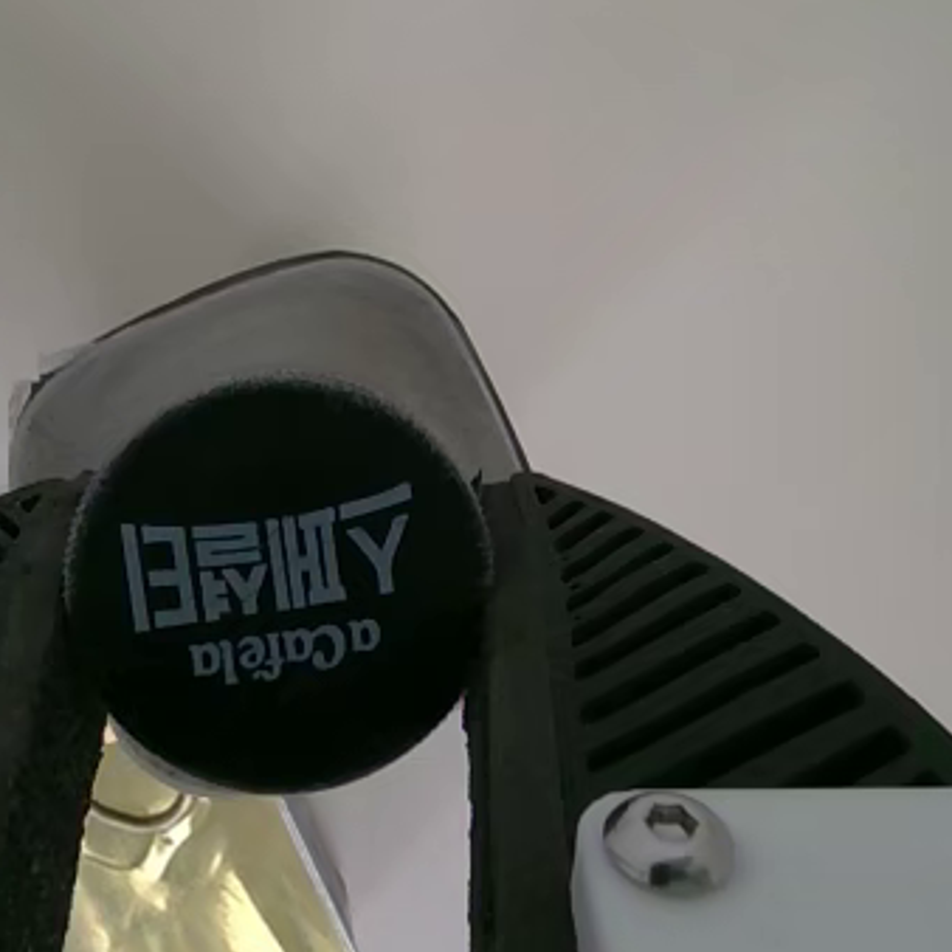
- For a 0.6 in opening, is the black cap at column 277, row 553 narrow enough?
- No
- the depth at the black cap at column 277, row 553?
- 9.5 cm
